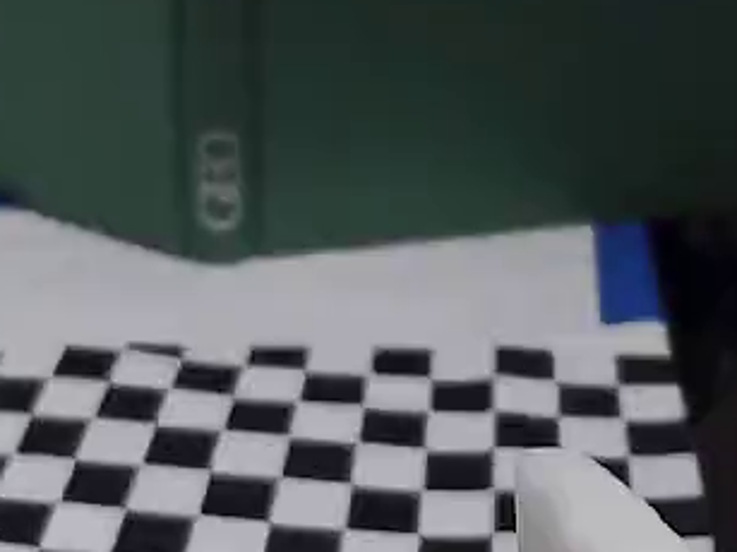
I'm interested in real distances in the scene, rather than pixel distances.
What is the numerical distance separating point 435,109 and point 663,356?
0.406 feet

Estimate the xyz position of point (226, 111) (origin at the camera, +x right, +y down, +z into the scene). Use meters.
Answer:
(-0.050, -0.057, 0.457)

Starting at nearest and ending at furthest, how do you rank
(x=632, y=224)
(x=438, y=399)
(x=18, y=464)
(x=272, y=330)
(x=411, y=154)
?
1. (x=18, y=464)
2. (x=438, y=399)
3. (x=272, y=330)
4. (x=411, y=154)
5. (x=632, y=224)

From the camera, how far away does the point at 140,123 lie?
0.47 metres

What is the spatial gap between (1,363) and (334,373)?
0.11 metres

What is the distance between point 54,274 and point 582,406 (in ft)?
0.65

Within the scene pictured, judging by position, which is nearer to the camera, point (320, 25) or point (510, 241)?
point (320, 25)

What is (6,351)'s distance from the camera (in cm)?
42.4

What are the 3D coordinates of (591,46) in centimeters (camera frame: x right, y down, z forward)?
(8.4, -8.6, 48.5)

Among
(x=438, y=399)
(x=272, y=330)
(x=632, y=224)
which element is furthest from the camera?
(x=632, y=224)

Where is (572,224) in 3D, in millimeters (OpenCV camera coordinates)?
(81, -21, 522)

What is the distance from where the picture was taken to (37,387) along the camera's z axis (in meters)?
0.40

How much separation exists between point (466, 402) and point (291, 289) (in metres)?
0.09

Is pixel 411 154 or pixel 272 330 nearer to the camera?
pixel 272 330

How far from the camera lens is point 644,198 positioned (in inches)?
20.68

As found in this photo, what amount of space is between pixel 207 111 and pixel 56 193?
8.8cm

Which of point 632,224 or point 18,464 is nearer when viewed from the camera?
point 18,464

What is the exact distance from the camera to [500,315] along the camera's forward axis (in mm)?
457

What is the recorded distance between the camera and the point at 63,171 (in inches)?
19.65

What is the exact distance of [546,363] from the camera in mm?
430

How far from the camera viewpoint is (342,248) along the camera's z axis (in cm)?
49.7

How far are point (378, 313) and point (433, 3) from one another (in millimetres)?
111

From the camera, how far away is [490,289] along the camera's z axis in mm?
475
